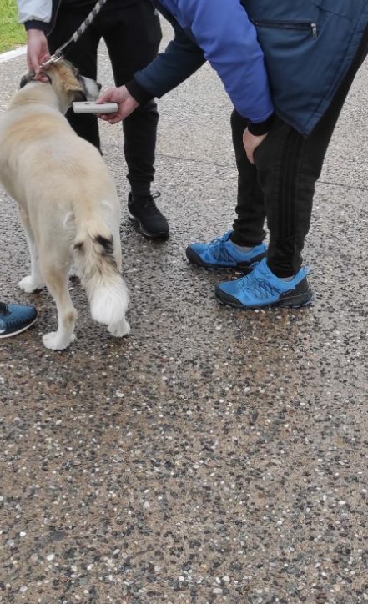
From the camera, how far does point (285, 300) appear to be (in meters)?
3.52

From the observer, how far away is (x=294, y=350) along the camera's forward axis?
3.28 m

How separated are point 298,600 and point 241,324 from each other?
1384mm

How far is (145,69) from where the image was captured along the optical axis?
3271mm

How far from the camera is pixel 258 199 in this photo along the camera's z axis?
366cm

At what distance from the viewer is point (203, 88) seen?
251 inches

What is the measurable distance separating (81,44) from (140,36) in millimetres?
304

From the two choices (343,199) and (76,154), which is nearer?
(76,154)

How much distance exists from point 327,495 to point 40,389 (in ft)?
3.76

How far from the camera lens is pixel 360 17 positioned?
269 centimetres

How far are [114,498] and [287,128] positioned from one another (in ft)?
4.92

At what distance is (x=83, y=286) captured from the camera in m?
2.89

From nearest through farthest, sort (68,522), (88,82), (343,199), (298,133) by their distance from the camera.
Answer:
(68,522) → (298,133) → (88,82) → (343,199)

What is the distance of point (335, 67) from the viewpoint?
2.76m

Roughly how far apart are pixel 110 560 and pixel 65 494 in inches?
11.9

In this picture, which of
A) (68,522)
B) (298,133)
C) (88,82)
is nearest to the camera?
(68,522)

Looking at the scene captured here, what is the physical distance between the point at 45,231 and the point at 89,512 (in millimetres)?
1032

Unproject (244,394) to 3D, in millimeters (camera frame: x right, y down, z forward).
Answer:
(233, 350, 3027)

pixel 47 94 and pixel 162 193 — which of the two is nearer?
pixel 47 94

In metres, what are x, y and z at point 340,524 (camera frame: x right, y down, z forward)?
(0.48, 0.68, 2.49)

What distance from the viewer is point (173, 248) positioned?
4035mm

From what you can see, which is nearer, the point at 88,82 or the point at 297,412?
the point at 297,412

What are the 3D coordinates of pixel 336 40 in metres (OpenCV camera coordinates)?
(0.55, -0.93, 2.71)
